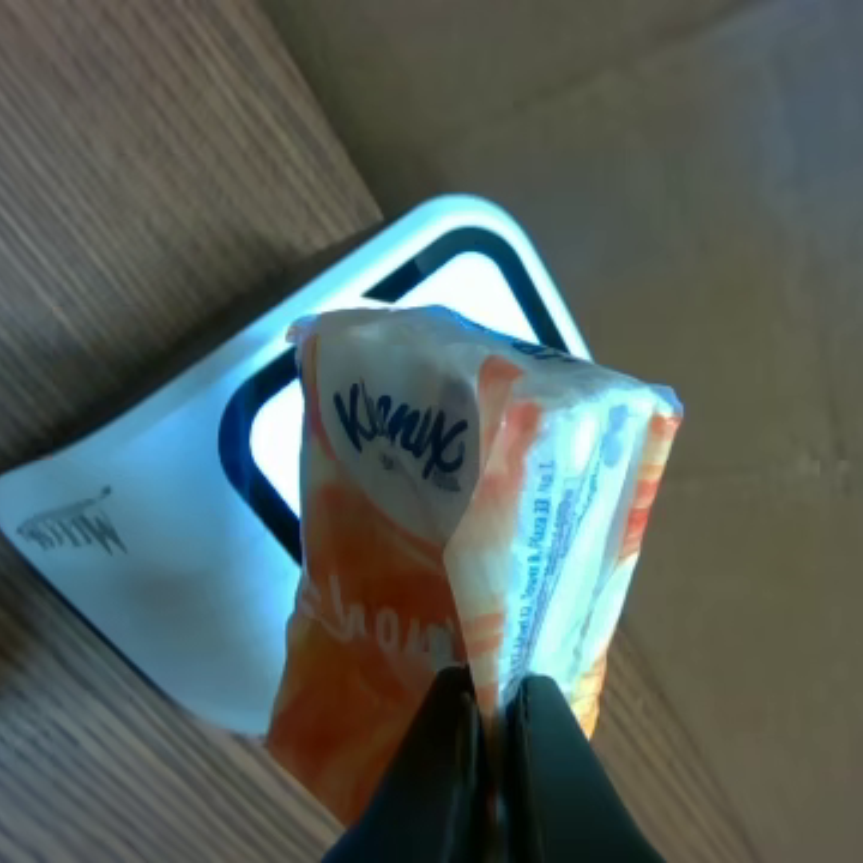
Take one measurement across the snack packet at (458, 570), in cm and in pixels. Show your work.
Physical size: about 4.6 cm
Opposite edges: (305, 561), (625, 581)
Size in the image = sqrt((625 - 305)^2 + (581 - 561)^2) = 321 px
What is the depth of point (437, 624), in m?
0.096
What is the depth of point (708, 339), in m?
0.262
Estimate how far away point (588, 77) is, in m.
0.227
